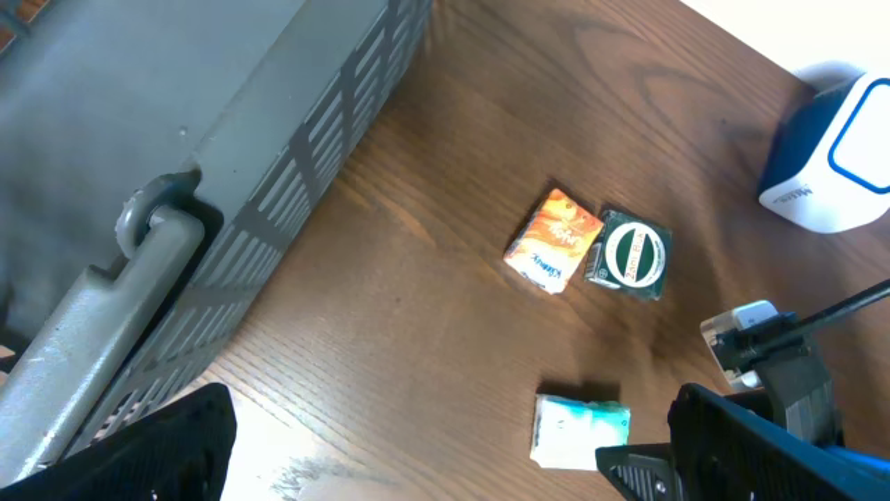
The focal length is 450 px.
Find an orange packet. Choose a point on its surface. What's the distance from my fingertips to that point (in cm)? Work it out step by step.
Where the fingertips would meet: at (444, 411), depth ≈ 9.5 cm
Orange packet: at (548, 249), depth ≈ 36.9 cm
Ahead = object depth - fingertip depth = 36.9 - 9.5 = 27.4 cm
Right of the fingertips ≈ 8.2 cm
Down from the fingertips ≈ -3.5 cm
Total distance = √(ahead² + right² + down²) = √(27.4² + 8.2² + (-3.5)²) = 28.8 cm
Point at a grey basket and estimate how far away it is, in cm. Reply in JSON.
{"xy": [308, 84], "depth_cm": 18.0}
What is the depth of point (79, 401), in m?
0.141
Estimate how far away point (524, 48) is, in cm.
42.4
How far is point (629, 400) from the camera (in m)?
0.397
